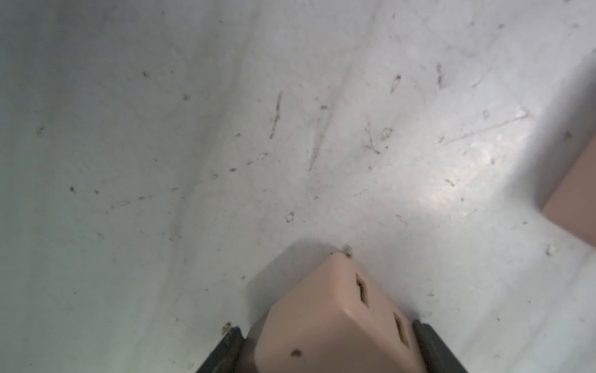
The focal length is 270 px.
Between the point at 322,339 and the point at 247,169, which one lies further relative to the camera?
the point at 247,169

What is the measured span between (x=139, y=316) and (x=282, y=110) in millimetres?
93

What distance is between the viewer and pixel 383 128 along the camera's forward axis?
0.075 meters

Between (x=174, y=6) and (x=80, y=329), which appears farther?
(x=80, y=329)

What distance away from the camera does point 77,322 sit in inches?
4.46

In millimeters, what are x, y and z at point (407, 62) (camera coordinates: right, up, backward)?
(30, 31, -70)

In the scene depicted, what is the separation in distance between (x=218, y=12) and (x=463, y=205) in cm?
8.8

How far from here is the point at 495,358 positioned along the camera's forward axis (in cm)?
9.0

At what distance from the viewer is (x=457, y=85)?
0.227 ft

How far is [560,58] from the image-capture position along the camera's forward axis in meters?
0.063

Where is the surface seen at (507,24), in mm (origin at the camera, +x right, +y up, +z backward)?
(54, 39, -63)

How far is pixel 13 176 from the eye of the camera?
0.325 feet

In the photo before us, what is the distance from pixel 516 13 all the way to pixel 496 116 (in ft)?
0.079

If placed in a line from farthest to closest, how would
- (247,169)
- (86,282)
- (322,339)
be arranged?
1. (86,282)
2. (247,169)
3. (322,339)

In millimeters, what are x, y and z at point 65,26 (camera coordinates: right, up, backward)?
(-66, 43, -82)

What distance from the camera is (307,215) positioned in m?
0.086

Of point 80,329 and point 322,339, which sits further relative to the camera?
point 80,329

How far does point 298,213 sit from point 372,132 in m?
0.033

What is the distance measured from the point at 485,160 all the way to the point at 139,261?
11.9 cm

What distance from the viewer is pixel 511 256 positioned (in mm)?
79

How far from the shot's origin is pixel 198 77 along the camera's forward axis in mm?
80

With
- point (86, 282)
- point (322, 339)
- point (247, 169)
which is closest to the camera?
point (322, 339)

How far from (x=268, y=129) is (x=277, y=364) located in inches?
2.35
